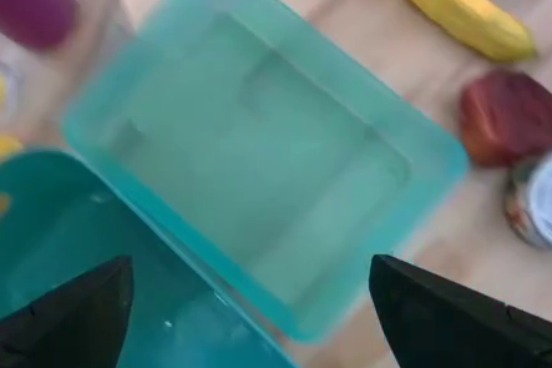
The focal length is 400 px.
Question: Would shifting the gripper to the left, as the camera sees it, shrink its sideways misalignment with the pink bottle seen at (x=21, y=0)?
(A) yes
(B) no
Answer: (A)

Question: Pulling the pink bottle seen at (x=21, y=0) toward the side edge of the photo it's farthest from: left or right?
(A) left
(B) right
Answer: (B)

